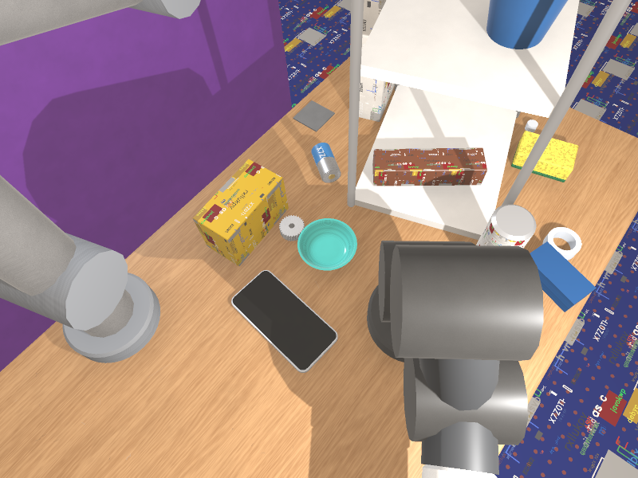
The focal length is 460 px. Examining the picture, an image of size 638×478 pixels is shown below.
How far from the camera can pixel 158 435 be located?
582mm

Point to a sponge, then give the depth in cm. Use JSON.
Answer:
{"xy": [551, 159], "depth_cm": 72.7}

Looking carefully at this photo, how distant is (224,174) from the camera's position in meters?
0.783

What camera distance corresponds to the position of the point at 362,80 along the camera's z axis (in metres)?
0.761

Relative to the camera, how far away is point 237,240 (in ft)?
2.126

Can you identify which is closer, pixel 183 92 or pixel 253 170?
pixel 253 170

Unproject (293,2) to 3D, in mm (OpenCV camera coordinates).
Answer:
(-132, -1245, 2417)

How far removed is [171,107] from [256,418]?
75.5 centimetres

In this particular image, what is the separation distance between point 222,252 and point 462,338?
1.422ft

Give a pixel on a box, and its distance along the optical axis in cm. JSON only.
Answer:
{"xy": [242, 212], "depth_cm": 64.4}

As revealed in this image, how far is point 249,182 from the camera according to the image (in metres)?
0.669

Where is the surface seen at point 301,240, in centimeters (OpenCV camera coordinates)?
(-2.7, 0.2, 69.0)

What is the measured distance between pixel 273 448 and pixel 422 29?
1.744 feet

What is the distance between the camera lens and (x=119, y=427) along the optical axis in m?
0.589

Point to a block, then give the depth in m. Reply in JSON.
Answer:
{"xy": [560, 277], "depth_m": 0.632}

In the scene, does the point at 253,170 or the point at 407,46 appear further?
the point at 253,170

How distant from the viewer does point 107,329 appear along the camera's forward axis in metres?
0.596

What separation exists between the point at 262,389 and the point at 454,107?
57.4 cm

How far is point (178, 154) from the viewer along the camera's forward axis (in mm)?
1156

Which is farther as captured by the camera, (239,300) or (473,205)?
(473,205)
